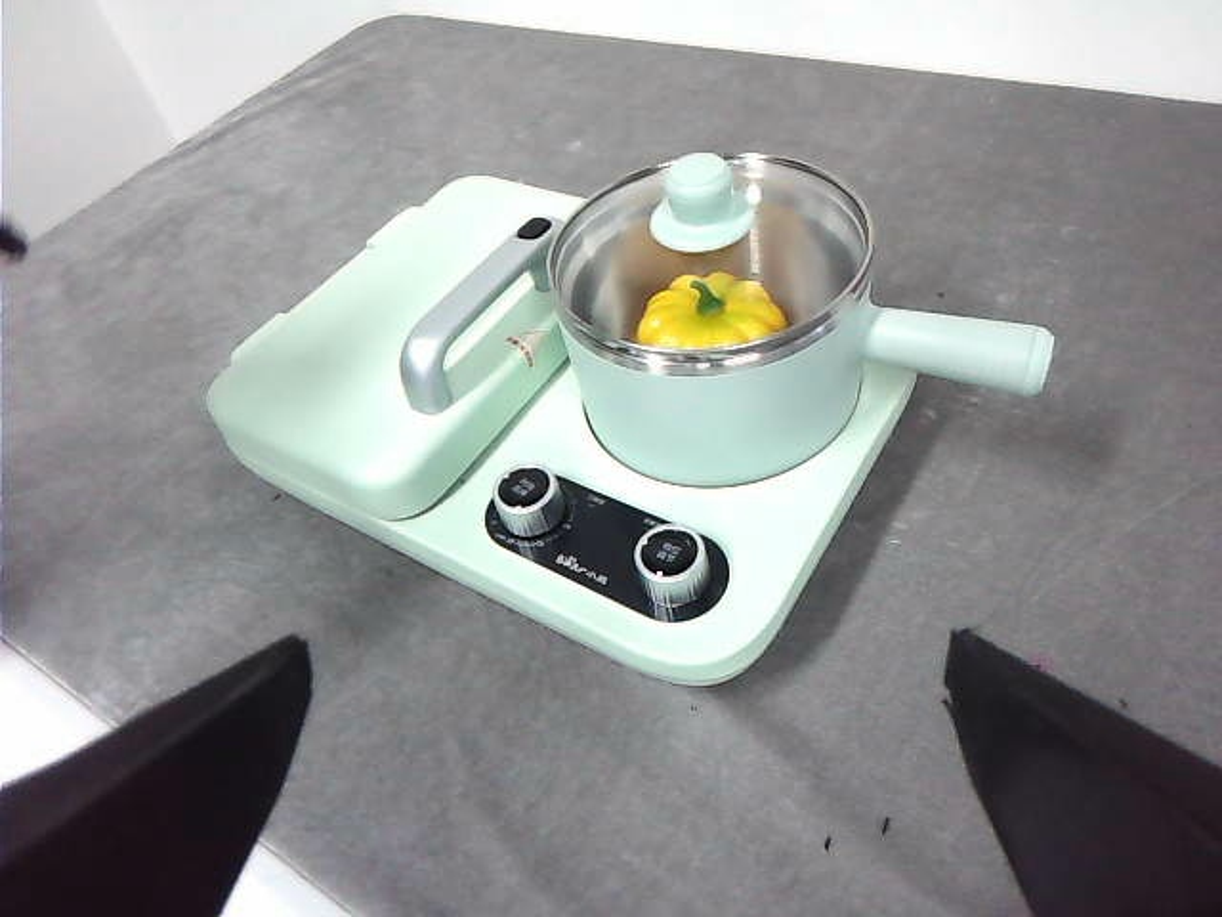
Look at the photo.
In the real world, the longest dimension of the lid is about 15 cm.
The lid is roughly 10 cm across.
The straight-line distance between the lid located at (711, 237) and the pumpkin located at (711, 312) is 5 cm.
